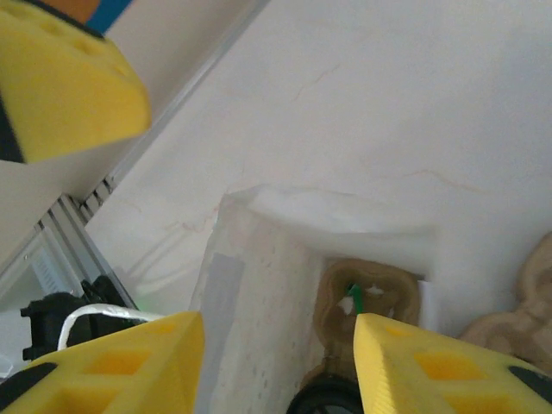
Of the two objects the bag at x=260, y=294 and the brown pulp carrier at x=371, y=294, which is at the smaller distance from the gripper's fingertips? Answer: The bag.
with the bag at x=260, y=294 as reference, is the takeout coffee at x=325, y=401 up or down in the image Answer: Down.
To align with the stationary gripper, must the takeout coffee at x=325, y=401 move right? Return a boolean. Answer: False
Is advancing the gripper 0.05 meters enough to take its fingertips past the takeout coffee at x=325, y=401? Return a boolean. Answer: False
